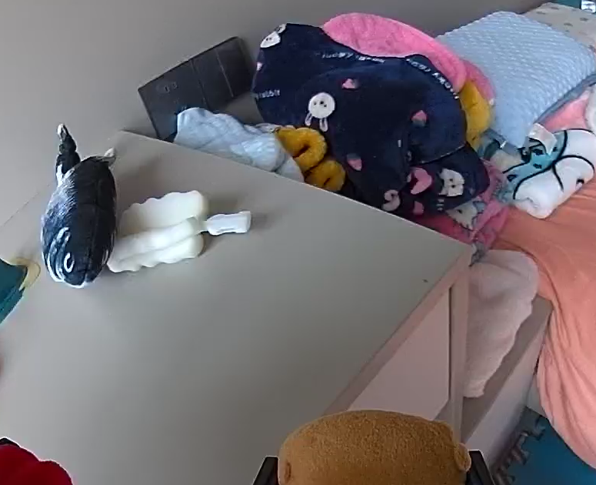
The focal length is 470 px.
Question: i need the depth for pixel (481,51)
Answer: 30.2 inches

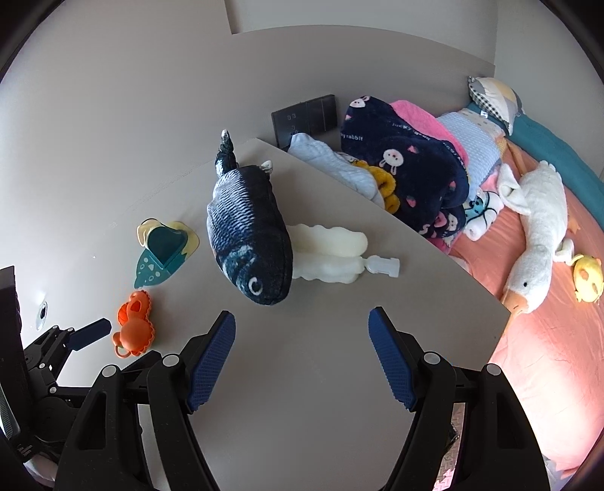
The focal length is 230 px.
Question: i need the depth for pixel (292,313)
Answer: 8.0 inches

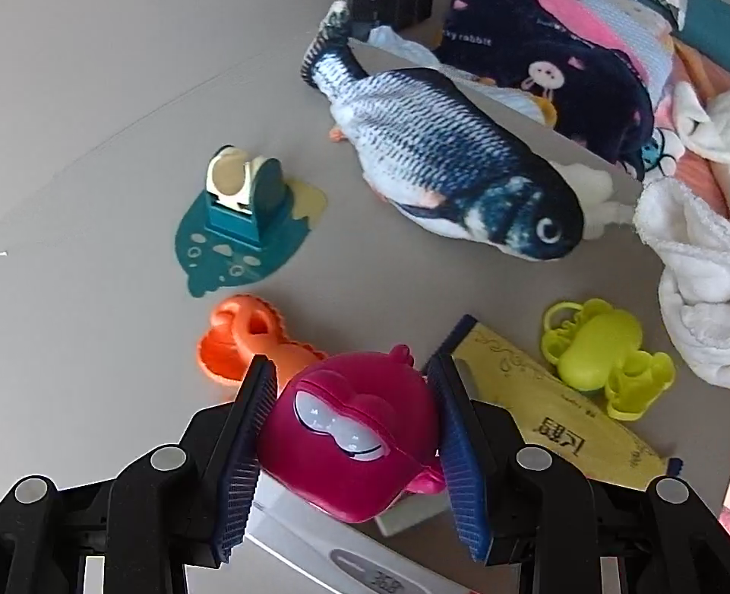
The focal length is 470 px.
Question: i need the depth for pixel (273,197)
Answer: 10.5 inches

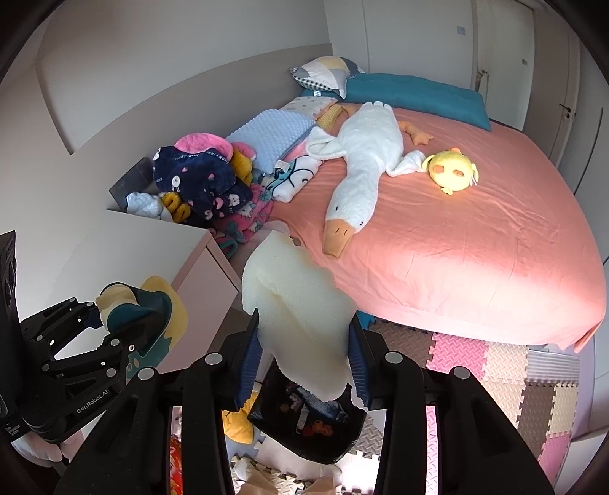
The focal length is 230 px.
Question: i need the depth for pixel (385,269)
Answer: 26.9 inches

